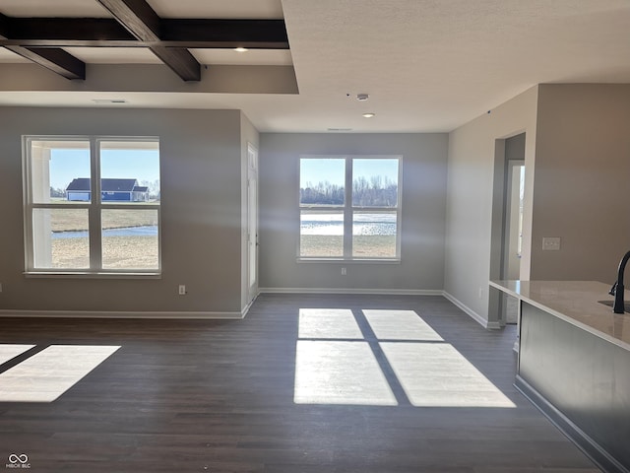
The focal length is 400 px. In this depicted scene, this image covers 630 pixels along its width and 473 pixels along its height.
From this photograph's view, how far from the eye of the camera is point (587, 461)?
2.27 meters

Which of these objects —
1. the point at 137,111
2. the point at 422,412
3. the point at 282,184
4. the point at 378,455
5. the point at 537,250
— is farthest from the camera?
the point at 282,184

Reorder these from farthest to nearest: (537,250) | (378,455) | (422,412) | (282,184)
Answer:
(282,184) > (537,250) > (422,412) > (378,455)

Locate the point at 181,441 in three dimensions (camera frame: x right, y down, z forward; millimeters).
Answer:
(-808, 1243, 2426)

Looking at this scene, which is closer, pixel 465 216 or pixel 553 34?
pixel 553 34

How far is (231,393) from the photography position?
3035 mm

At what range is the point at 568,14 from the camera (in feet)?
7.56

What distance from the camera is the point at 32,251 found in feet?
16.6

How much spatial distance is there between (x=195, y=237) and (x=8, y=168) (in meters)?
2.46

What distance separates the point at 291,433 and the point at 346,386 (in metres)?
0.75

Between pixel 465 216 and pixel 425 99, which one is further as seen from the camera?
pixel 465 216

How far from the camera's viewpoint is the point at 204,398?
2.96 metres

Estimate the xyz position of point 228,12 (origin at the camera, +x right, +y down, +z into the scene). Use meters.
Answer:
(-0.63, -1.64, 2.93)

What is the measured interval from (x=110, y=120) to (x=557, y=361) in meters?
5.21

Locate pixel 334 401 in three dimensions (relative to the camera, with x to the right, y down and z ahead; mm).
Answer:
(140, 1201, 2918)

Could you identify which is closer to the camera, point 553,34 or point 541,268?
point 553,34

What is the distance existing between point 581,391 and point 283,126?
4820mm

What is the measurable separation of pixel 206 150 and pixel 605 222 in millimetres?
4306

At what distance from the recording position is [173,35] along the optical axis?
3.05 metres

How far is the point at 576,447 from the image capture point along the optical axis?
7.86ft

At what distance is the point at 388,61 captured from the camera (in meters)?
3.10

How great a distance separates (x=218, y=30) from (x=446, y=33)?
168cm

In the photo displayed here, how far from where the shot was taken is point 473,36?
2.62 meters
